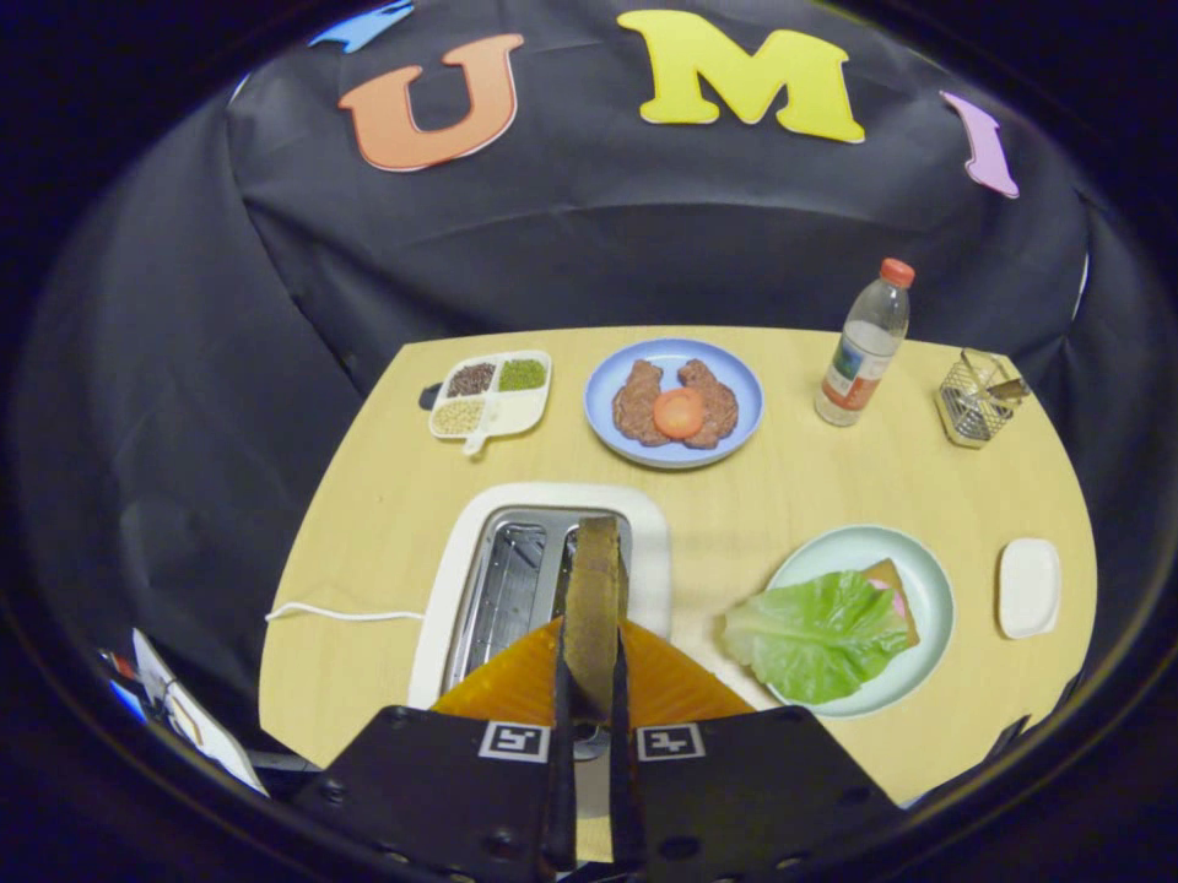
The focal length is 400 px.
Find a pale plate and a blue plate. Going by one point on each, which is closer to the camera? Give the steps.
Pale plate: at (852, 547), depth ~ 30.6 cm
Blue plate: at (671, 351), depth ~ 50.9 cm
Compare the depths: 30.6 < 50.9
Closer: pale plate
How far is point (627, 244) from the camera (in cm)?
57.0
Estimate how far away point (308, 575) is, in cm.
35.1
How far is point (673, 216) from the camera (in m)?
0.52
